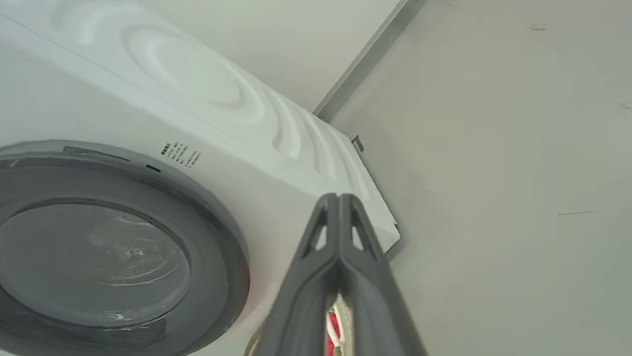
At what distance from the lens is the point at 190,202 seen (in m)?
0.491

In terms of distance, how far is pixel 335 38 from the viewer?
1.054 m

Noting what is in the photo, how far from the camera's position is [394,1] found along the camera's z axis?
3.307 feet

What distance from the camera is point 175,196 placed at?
1.576ft

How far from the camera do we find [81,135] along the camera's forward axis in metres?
0.454

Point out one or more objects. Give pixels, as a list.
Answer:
- machine (81, 93)

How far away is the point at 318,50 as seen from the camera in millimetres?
1064

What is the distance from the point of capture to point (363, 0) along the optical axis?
1.007m
